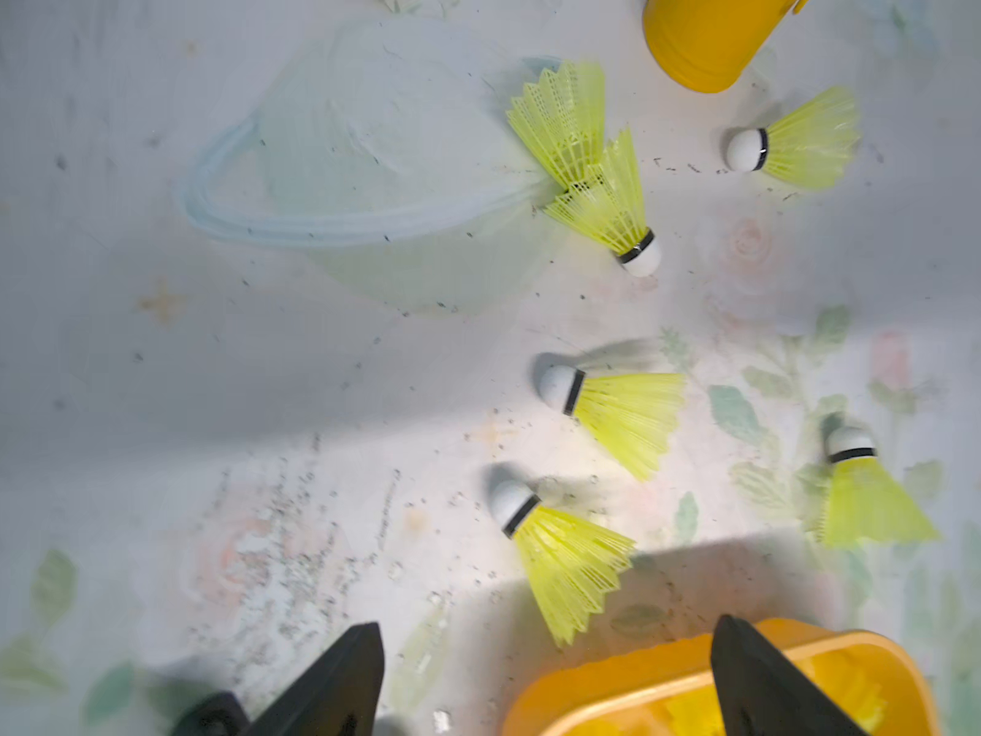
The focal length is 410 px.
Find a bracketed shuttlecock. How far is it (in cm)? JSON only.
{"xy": [557, 113], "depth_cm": 24.5}
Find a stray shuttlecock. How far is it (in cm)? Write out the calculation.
Pixel: (802, 149)
Edge pixels: (783, 117), (819, 188)
Size in the image = sqrt((819 - 783)**2 + (188 - 117)**2) = 80 px
Real size ~ 5.6 cm
Distance from the camera = focal length * real size / size in the image = 410 * 5.6 / 80 = 28.7 cm
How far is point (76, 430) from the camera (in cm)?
19.7
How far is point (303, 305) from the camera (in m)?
0.231
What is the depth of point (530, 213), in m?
0.274
